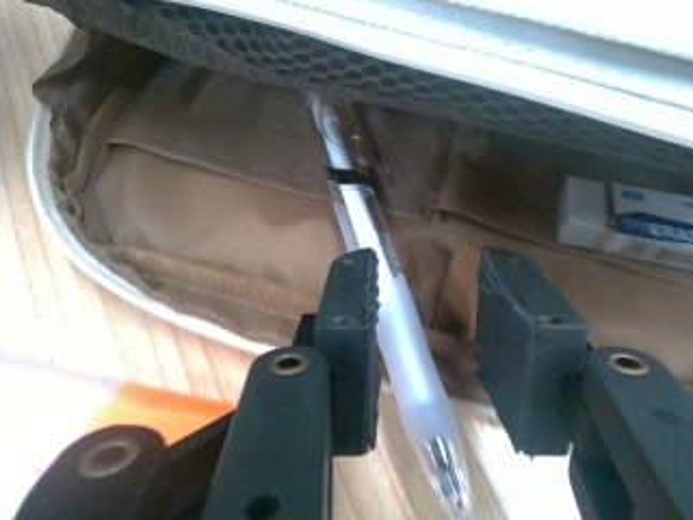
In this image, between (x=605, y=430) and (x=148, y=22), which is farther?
(x=148, y=22)

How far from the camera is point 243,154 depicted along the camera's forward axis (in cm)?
15.1

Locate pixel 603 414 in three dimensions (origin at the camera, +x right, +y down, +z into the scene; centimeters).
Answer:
(3.4, 2.0, 5.9)

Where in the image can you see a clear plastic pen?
(388, 326)

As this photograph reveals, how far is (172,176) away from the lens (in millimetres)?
151

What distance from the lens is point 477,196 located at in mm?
135

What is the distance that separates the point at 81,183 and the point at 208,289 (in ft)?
0.19

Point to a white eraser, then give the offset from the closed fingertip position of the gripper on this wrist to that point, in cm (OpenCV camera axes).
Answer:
[648, 226], offset (6.0, -1.5, 0.5)

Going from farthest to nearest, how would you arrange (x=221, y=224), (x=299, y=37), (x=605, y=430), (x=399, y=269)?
(x=221, y=224) > (x=399, y=269) > (x=299, y=37) > (x=605, y=430)

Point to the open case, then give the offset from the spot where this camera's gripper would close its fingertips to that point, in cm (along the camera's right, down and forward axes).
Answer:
(254, 204), offset (-4.6, -2.3, 3.4)

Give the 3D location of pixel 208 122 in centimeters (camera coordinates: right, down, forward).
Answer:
(-4.4, -4.5, 15.8)

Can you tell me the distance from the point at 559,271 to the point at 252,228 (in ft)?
0.29

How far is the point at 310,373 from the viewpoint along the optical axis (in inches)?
2.58

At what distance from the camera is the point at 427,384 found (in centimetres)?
9.2

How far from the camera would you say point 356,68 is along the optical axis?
94mm

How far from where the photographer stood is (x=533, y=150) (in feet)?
0.46

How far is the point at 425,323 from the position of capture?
0.12 m

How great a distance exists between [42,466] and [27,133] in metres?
0.12

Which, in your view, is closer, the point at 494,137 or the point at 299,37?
the point at 299,37

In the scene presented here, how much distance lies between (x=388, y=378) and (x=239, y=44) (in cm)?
7.9
